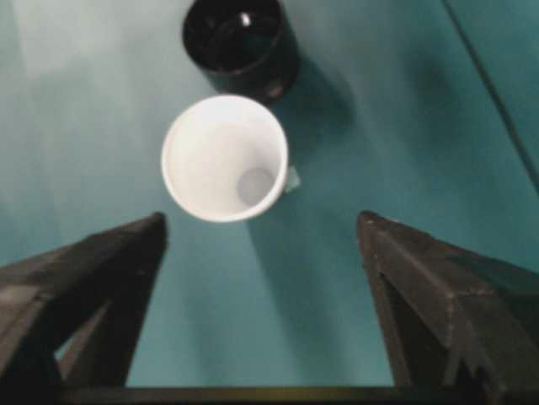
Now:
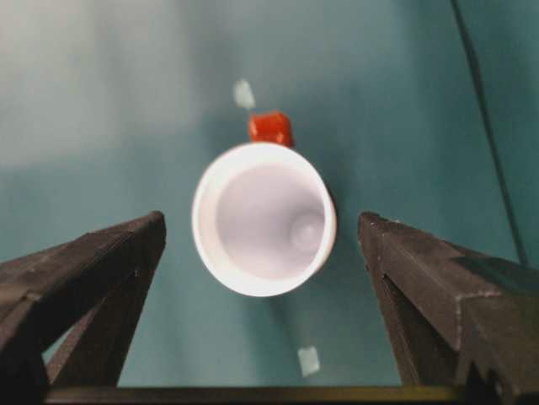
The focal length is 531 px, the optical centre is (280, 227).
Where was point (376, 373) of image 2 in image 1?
[356, 178]
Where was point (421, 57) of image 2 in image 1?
out of view
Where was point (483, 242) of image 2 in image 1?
[439, 44]
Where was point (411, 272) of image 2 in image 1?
on the gripper
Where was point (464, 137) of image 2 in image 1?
out of view
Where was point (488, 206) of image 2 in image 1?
[438, 12]
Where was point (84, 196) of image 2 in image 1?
[89, 80]
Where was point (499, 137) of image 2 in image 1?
out of view
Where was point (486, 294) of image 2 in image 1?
on the gripper
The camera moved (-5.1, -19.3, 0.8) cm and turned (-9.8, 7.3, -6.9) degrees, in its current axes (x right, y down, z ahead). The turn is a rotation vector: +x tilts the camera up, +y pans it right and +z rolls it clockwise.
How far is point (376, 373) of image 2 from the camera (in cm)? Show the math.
Same point in image 1: (356, 178)
Lens distortion: small
Corrected for the turn = (356, 178) rotated by (9.8, -7.3, 6.9) degrees = (300, 91)
Parallax in y = 91 - 373 = -282 px
Pixels from centre = 91 - 227 = -136 px
Depth = (focal length * move down - pixels from centre * move ahead) / parallax = (531 * (-19.3) - (-136) * 0.8) / (-282) = (-10248.3 - (-108.8)) / (-282) = -10139.5 / (-282) = 36.0 cm
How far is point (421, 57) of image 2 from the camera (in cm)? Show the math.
Same point in image 1: out of view, so can't triangulate
Depth by eye ≈ 35.9 cm
